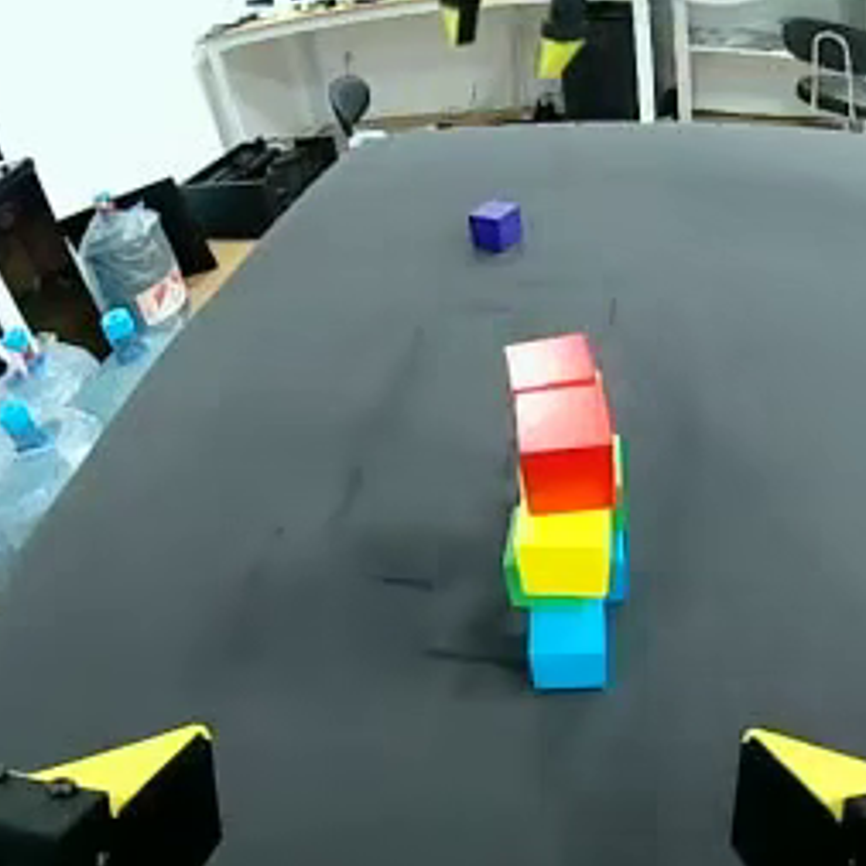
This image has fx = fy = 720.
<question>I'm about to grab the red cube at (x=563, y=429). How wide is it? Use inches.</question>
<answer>approximately 1.1 in</answer>
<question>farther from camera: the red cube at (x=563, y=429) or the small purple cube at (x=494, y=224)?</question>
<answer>the small purple cube</answer>
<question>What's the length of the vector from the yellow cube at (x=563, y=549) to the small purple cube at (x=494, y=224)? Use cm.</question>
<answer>approximately 37.5 cm</answer>
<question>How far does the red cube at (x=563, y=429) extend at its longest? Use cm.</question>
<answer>approximately 4.2 cm</answer>
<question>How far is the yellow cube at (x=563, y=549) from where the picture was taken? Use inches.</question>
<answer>approximately 9.5 in</answer>
